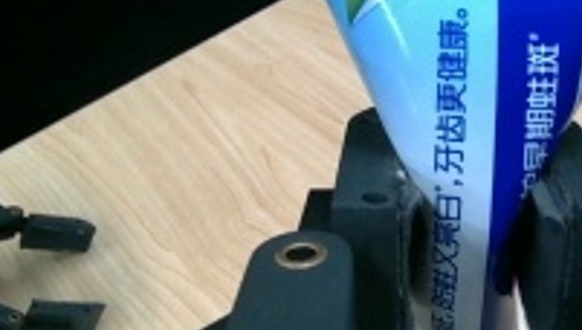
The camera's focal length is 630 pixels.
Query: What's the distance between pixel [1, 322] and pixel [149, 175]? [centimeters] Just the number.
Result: 15.1
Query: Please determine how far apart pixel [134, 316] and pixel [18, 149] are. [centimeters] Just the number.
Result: 20.1
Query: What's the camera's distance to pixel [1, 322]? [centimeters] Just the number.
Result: 35.5
